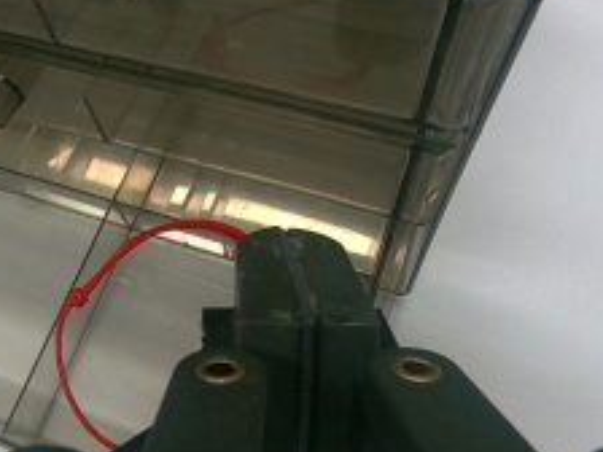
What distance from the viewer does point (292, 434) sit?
0.074 m

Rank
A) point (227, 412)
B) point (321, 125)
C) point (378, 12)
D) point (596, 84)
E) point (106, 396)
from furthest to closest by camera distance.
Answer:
1. point (596, 84)
2. point (106, 396)
3. point (321, 125)
4. point (378, 12)
5. point (227, 412)

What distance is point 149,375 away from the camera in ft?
0.502

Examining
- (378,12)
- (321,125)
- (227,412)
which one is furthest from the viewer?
(321,125)

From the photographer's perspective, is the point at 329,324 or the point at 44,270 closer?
the point at 329,324

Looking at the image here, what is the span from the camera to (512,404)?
0.151 m

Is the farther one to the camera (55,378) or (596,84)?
(596,84)

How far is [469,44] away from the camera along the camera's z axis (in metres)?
0.082

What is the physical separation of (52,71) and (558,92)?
0.499 feet

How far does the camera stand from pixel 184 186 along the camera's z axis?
0.177m

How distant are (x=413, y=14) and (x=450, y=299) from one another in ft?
0.322

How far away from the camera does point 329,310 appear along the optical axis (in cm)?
7.1

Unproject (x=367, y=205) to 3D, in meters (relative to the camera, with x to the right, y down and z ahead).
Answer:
(0.014, -0.004, 0.129)

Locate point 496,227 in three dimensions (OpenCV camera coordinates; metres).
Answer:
(0.055, 0.001, 0.174)

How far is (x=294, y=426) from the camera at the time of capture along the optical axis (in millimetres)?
74

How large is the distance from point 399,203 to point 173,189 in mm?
80

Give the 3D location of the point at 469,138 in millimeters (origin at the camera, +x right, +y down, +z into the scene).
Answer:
(26, -14, 98)

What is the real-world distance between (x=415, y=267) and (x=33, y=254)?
11.1 centimetres

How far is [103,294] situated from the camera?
0.537ft

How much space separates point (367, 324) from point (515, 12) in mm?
42

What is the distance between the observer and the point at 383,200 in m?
0.124

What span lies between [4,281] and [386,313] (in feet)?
0.367

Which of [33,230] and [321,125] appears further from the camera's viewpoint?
[33,230]
